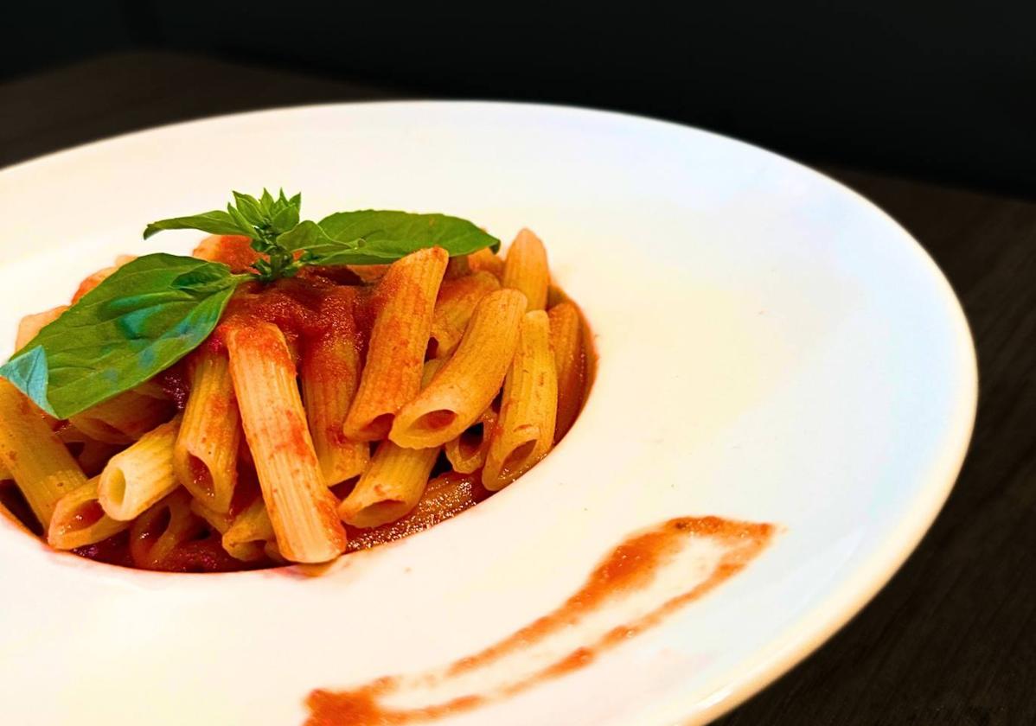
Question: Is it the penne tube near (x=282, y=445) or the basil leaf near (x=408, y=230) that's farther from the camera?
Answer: The basil leaf

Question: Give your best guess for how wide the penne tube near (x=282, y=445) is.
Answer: 1.1cm

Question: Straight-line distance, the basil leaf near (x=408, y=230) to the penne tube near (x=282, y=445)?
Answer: 7.4cm

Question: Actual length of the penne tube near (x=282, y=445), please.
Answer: 4.6cm

